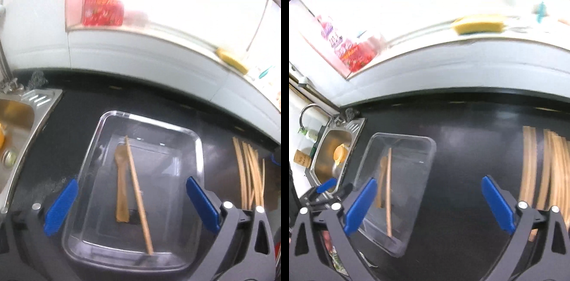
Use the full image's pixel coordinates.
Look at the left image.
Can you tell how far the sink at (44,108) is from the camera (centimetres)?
About 27.4 centimetres.
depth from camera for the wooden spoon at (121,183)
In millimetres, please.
About 234 millimetres.
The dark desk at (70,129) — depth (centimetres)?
About 26.9 centimetres.
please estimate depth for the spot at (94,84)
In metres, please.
About 0.361 metres.
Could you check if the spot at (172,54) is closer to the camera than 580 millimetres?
Yes.
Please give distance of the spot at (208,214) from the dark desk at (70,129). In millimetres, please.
About 293 millimetres.
